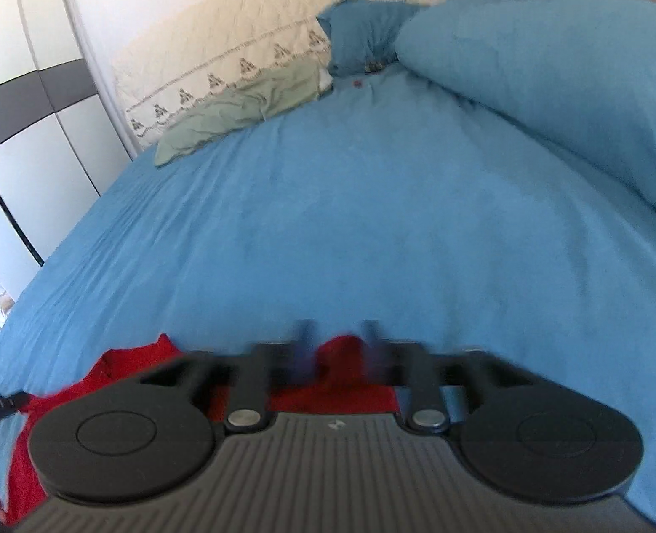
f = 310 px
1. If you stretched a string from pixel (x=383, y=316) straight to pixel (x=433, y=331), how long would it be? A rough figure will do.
4 cm
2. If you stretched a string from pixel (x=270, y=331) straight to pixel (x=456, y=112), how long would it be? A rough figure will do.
43 cm
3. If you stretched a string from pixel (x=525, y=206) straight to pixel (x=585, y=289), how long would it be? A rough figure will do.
10 cm
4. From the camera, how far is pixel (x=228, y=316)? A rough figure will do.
25 cm
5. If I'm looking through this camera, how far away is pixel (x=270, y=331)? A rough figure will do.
22 cm
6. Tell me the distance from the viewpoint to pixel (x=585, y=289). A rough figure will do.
14 cm
